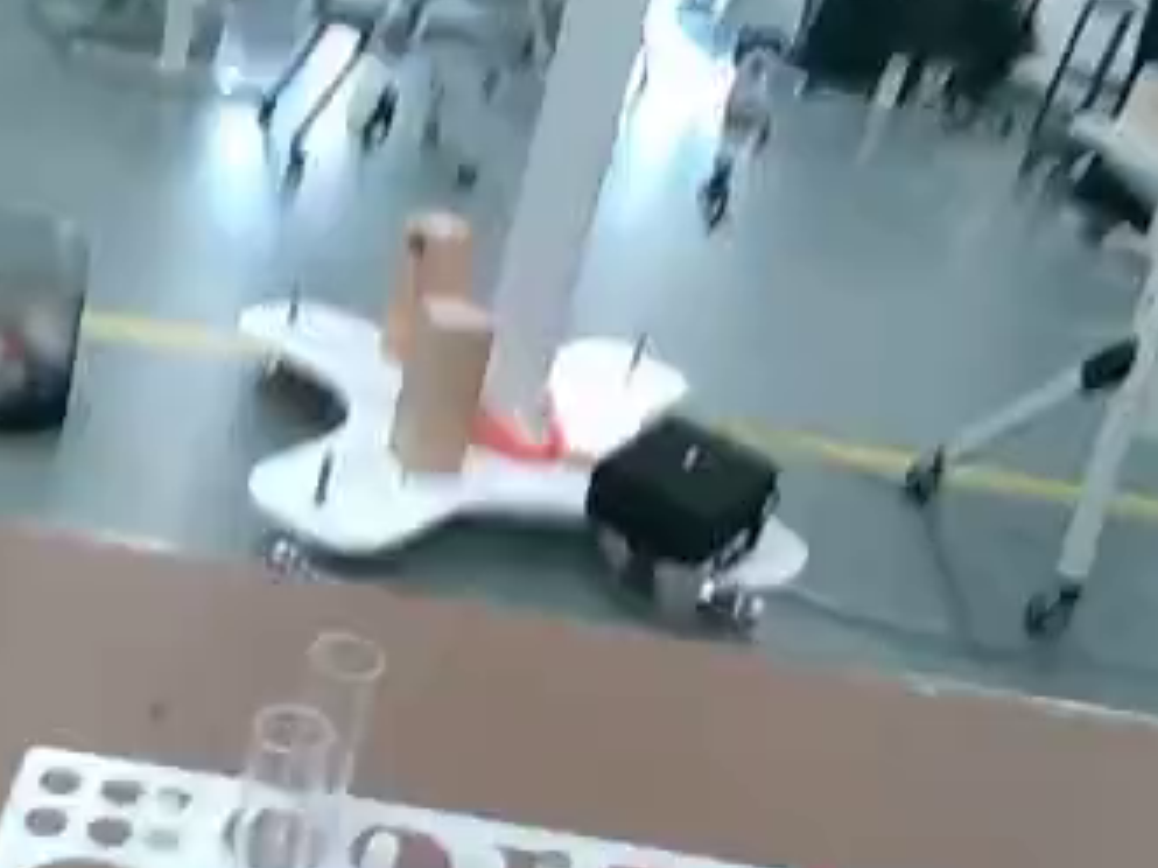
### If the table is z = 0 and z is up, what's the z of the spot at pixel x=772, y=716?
It's 0.0 centimeters up.

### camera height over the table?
The camera is at 30.2 centimeters.

